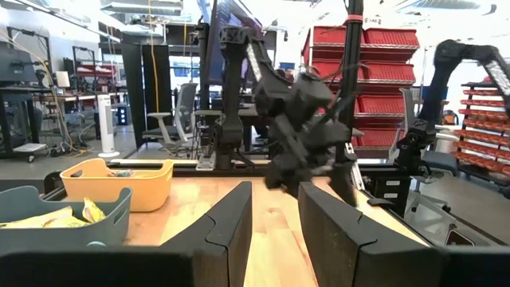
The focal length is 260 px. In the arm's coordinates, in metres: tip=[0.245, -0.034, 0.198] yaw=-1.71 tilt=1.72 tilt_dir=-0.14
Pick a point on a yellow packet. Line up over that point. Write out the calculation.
Yellow packet: at (92, 214)
Where the gripper would land: below the picture
Offset right in the picture ≈ -0.273 m
Offset up in the picture ≈ 0.275 m
Picture right, in the arm's axes = (cos(yaw), sin(yaw)) = (cos(-1.71), sin(-1.71)) = (-0.139, -0.990)
Picture up, in the arm's axes = (-sin(yaw), cos(yaw)) = (0.990, -0.139)
Move = offset right × picture right + offset up × picture up = -0.273 × (-0.139, -0.990) + 0.275 × (0.990, -0.139) = (0.310, 0.232) m
Goal = tip + move = (0.245, -0.034) + (0.310, 0.232) = (0.555, 0.198) m
Distance to move = √(0.310² + 0.232²) = 0.387 m
Lined up before the move (within 0.02 m)? 0.387 ≥ 0.02, so no
